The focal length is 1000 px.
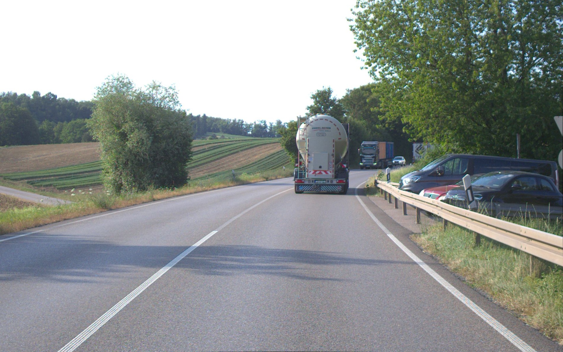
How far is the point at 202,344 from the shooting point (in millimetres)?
8364

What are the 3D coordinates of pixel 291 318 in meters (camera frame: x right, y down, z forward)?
(0.12, 1.42, 9.81)

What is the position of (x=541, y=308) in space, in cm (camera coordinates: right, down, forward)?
(275, 143, 1058)

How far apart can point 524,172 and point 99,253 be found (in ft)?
47.5

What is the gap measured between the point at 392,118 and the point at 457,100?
5078 mm

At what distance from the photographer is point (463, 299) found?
37.2 ft

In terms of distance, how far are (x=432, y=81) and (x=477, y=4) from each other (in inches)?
186

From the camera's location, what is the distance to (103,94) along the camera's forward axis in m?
72.3

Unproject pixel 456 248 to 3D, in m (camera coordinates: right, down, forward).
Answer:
(2.88, 1.23, 16.34)

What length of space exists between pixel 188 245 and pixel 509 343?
1014 cm

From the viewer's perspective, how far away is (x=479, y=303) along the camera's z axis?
1109 centimetres

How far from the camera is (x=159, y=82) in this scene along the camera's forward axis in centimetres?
7243

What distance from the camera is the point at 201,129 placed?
6959 cm

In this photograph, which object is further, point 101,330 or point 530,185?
point 530,185

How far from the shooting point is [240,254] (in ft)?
53.6

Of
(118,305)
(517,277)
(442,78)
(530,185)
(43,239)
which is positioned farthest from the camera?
(442,78)

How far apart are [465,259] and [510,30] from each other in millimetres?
25561

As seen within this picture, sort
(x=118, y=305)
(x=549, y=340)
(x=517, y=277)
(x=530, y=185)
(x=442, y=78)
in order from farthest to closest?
(x=442, y=78) → (x=530, y=185) → (x=517, y=277) → (x=118, y=305) → (x=549, y=340)

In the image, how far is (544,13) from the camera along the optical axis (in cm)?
3897

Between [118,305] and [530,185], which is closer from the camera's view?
[118,305]

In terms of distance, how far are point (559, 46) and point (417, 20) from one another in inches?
267

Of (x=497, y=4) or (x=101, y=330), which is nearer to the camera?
(x=101, y=330)

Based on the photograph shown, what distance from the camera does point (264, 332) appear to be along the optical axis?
355 inches
